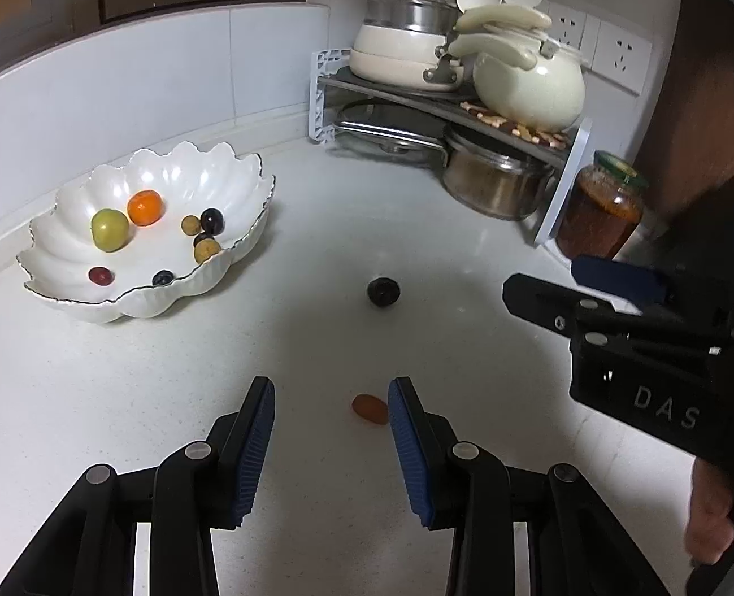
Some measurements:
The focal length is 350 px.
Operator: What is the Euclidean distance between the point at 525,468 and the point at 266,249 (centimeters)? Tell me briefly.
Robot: Between the point at 525,468 and the point at 266,249, the distance is 31.7 cm.
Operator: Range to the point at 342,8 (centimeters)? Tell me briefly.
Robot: The estimated depth of the point at 342,8 from the camera is 45.1 cm.
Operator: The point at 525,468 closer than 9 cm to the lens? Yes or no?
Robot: no
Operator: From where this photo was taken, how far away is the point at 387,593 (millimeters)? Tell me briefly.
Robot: Measured from the camera, the point at 387,593 is 155 mm away.
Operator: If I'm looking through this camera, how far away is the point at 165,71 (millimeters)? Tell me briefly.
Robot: Relative to the camera, the point at 165,71 sits at a depth of 335 mm.
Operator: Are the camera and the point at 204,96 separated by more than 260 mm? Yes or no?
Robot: yes
